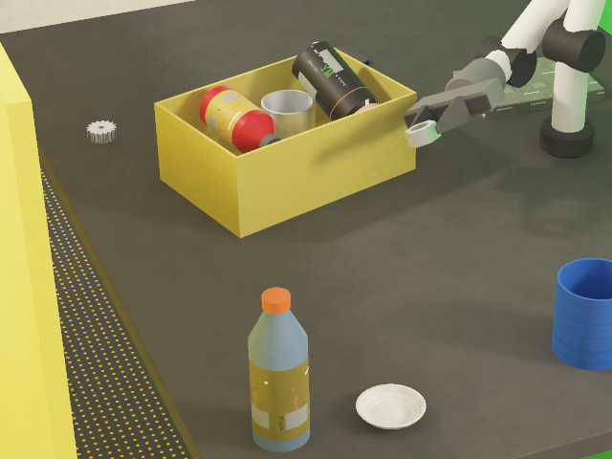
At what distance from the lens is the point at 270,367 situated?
1.604 m

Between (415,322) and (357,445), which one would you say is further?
(415,322)

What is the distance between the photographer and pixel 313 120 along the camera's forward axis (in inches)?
84.86

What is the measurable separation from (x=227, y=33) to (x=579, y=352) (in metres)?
1.046

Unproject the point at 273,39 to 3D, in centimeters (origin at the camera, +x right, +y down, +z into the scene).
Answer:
(-5.3, -31.6, 256.6)

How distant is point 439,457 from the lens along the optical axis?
164.9 cm

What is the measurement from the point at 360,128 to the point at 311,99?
0.384 ft

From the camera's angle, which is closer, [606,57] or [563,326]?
[563,326]

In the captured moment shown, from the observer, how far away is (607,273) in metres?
1.800

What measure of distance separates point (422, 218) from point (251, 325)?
1.075ft

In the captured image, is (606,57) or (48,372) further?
(606,57)

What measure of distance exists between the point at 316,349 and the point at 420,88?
2.304 feet

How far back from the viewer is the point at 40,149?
7.436 ft

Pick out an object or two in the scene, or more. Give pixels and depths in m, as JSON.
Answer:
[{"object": "bottle", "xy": [237, 120], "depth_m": 2.063}, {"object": "bowl", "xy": [390, 406], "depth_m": 1.718}]

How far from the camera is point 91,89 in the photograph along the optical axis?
2422mm

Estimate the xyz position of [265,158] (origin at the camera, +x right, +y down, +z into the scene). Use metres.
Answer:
(-0.053, -0.092, 2.003)

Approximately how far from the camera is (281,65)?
2.215 metres

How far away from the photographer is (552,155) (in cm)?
220.6
